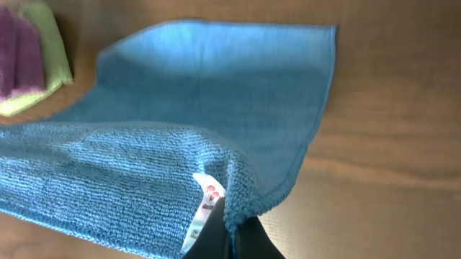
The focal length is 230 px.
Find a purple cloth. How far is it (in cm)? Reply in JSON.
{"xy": [29, 80], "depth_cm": 32.6}
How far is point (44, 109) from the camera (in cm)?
38.1
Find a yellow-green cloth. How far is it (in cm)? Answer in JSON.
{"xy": [36, 11], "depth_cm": 34.6}
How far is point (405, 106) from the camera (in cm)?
21.7
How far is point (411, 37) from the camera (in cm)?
21.5
